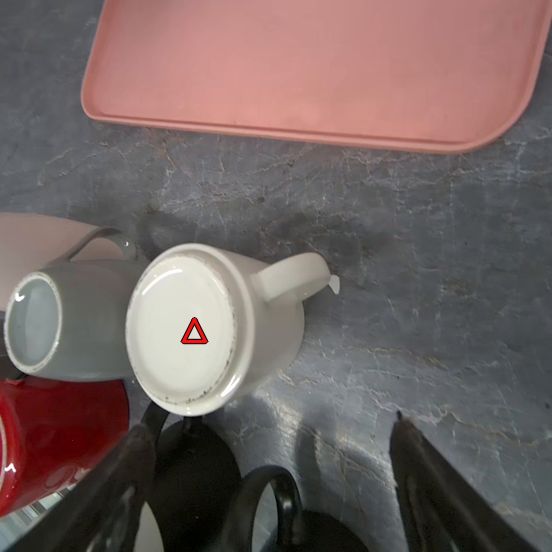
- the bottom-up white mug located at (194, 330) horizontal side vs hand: left
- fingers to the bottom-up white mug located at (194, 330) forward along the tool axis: 0.06 metres
